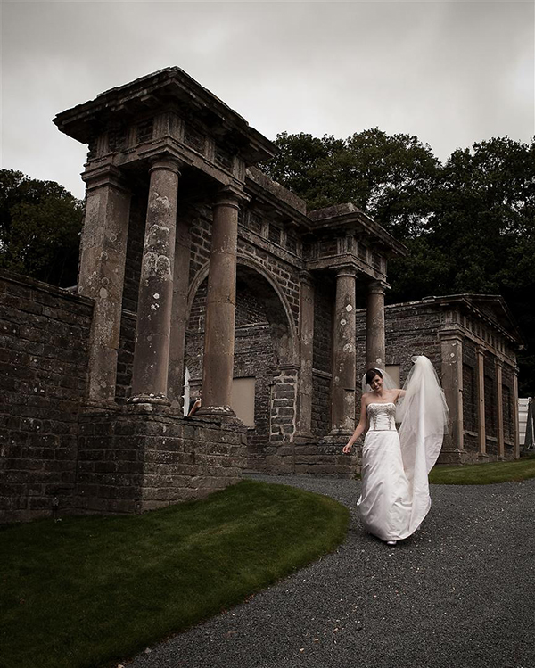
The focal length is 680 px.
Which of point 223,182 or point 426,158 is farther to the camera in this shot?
point 426,158

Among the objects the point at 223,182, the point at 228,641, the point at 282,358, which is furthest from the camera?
the point at 282,358

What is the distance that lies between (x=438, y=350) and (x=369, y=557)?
1473 centimetres

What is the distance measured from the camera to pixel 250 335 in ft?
71.0

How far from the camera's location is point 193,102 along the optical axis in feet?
34.5

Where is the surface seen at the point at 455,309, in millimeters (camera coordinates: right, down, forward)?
(5804, -744, 21078)

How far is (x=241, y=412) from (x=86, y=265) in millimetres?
10985

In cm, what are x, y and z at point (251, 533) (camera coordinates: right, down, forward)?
(-19, 229, 781)

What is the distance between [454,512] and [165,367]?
4.58m

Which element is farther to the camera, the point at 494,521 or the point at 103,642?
the point at 494,521

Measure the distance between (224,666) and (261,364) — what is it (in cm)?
1641

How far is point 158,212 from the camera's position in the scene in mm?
10258

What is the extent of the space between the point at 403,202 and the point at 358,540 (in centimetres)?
2680

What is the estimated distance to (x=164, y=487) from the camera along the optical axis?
29.8 ft

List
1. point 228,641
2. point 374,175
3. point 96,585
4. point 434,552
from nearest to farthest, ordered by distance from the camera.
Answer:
point 228,641, point 96,585, point 434,552, point 374,175

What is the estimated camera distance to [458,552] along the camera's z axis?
24.3 feet

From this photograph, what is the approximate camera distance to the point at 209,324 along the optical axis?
1134cm

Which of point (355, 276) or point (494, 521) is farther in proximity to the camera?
point (355, 276)

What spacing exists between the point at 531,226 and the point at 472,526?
87.6 ft

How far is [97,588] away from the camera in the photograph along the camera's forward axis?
616 centimetres

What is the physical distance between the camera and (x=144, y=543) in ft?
24.3

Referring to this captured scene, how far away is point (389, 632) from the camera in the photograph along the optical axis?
513 cm

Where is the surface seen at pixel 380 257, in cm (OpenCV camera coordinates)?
(299, -203, 1806)
